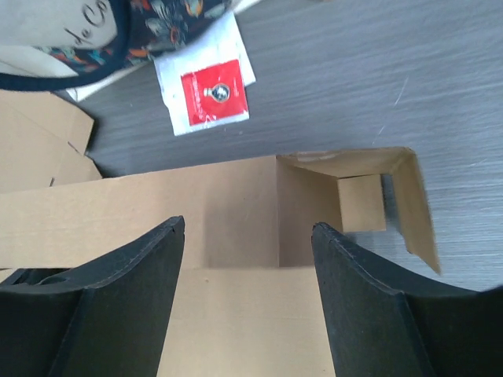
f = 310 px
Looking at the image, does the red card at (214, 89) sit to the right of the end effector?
No.
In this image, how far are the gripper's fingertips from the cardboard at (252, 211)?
That's about 17 mm.
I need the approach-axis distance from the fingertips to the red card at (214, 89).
Roughly 248 mm ahead of the tips.
